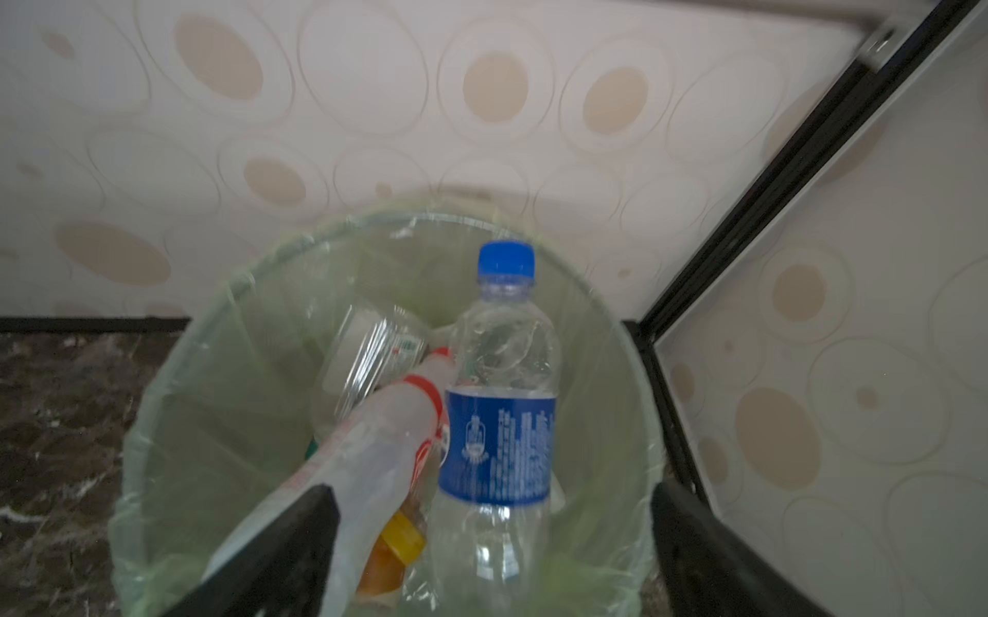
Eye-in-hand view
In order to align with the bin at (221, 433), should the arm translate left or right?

I'm going with left.

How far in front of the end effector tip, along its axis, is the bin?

Something like 3.2 inches.

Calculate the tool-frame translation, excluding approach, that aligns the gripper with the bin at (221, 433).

Move 5.9 inches to the left and 2.3 inches down.

